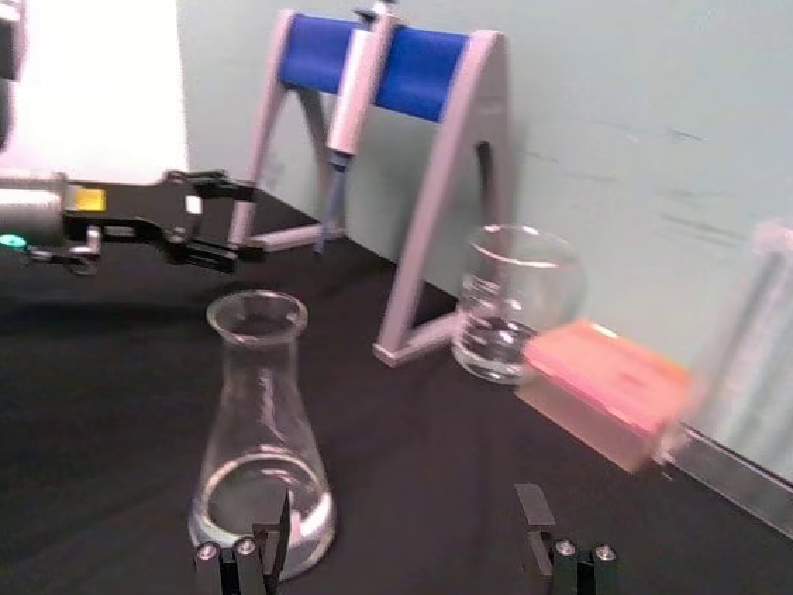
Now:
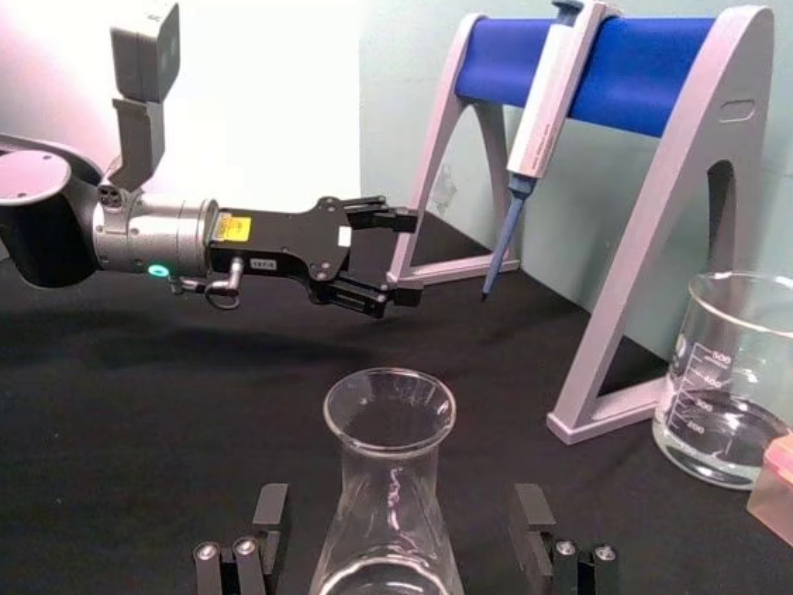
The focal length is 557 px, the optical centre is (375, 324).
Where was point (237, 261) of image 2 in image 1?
[93, 229]
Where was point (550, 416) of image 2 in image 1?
[375, 346]
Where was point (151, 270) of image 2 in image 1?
[3, 240]
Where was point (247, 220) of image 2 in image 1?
[101, 191]
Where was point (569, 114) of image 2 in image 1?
[375, 102]
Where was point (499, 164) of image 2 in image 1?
[319, 144]
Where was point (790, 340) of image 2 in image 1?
[536, 270]
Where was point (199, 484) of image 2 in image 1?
[76, 432]
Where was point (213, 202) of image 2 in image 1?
[62, 175]
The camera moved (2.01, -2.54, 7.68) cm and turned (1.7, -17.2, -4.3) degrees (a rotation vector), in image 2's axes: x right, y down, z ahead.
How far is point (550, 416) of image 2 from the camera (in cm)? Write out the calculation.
In image 1: (375, 346)
Lens distortion: small
Corrected for the turn = (375, 346) rotated by (-1.7, 17.2, 4.3) degrees = (545, 371)
Disparity in y = 371 − 416 = -45 px
Pixels from centre = 371 − 324 = 47 px
Depth = (focal length × move down − pixels from centre × move ahead) ÷ disparity = (557 × (-2.54) − 47 × 7.68) ÷ (-45) = (-1414.78 − 360.96) ÷ (-45) = -1775.74 ÷ (-45) = 39.5 cm
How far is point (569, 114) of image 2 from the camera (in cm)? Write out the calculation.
In image 1: (375, 102)
Lens distortion: small
Corrected for the turn = (375, 102) rotated by (-1.7, 17.2, 4.3) degrees = (563, 117)
Disparity in x = 563 − 569 = -6 px, too small to triangulate
Estimated depth ≈ 40.1 cm
